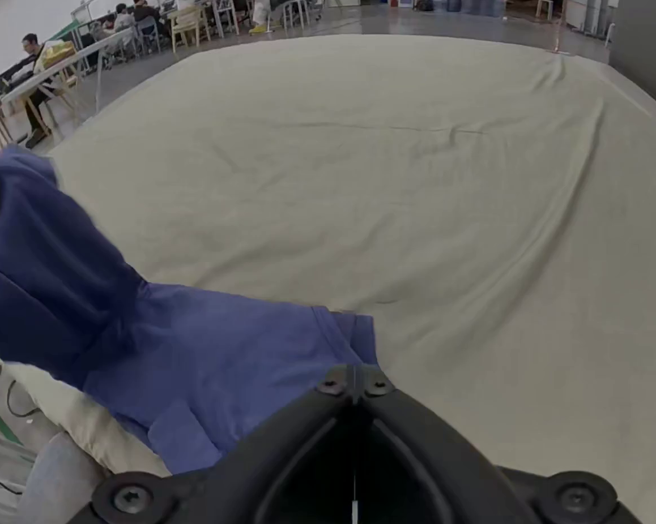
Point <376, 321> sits 0.296 metres from the camera.
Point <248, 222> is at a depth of 0.412 metres.
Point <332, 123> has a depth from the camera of 0.565 metres.
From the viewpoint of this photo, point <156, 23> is 4.118 metres away.
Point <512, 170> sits 0.416 metres from the camera.
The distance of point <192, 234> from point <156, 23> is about 6.248 metres.
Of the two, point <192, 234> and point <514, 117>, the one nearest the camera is point <192, 234>.
